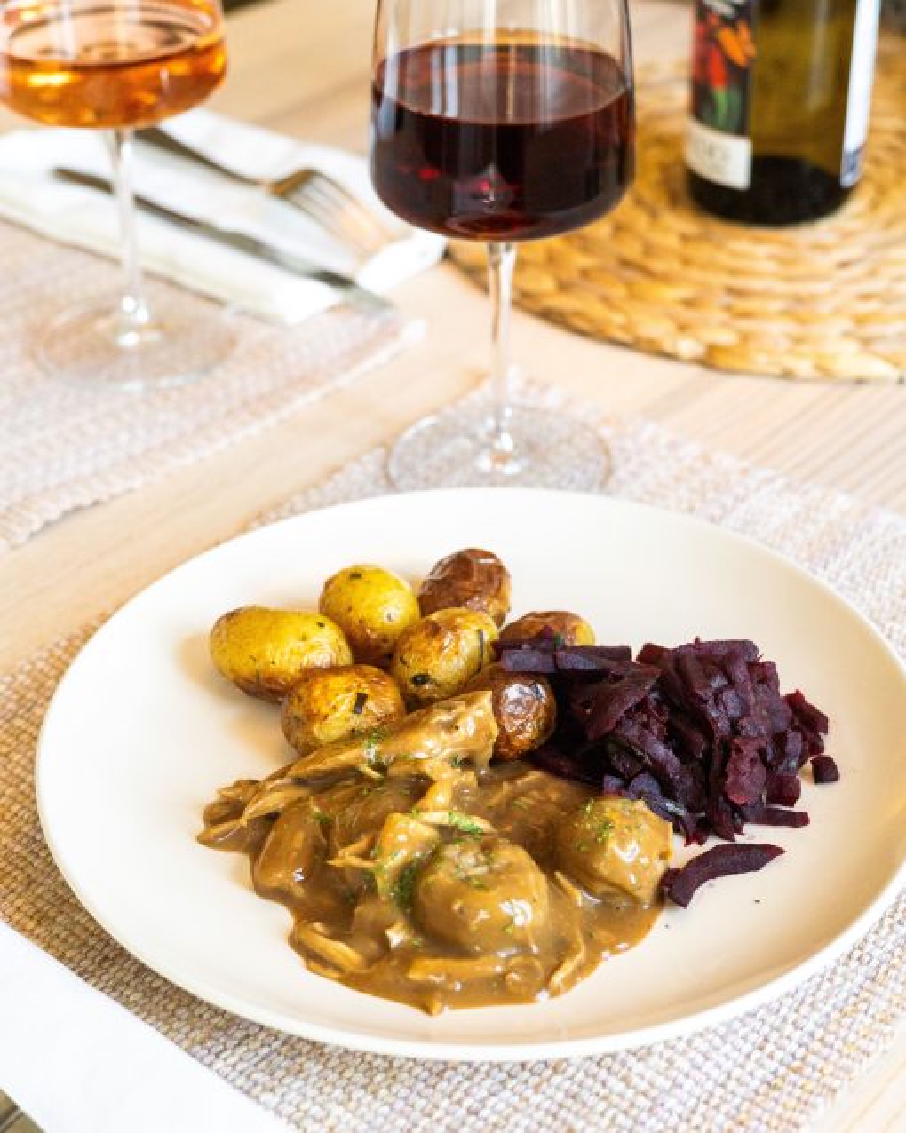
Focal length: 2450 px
[INFO] the knife depth from viewpoint: 1166 mm
[INFO] the knife at pixel x=246, y=244 distance from the fork at pixel x=299, y=196: 53 mm
[INFO] range pixel x=462, y=860 to the golden potato at pixel x=274, y=647: 133 mm
[INFO] camera-to-fork distance: 1204 mm
[INFO] estimated depth of the shredded pork in sauce: 720 mm
[INFO] depth excess of pixel x=87, y=405 over the golden potato at pixel x=274, y=647: 254 mm
[INFO] depth at pixel x=429, y=656: 815 mm
[INFO] pixel x=462, y=860 depth (from camera): 721 mm
